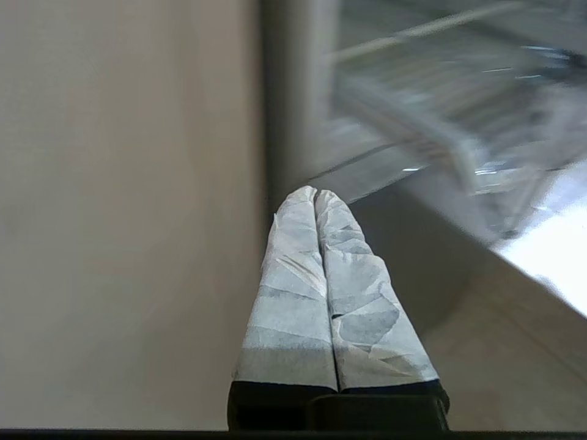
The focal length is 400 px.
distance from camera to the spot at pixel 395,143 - 45.6 centimetres.
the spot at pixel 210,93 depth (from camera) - 42.4 centimetres.
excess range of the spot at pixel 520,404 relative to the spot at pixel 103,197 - 65.2 centimetres.
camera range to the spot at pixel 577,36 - 65.4 centimetres.
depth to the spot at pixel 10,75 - 30.7 centimetres.
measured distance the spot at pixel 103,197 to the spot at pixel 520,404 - 116.5 centimetres.
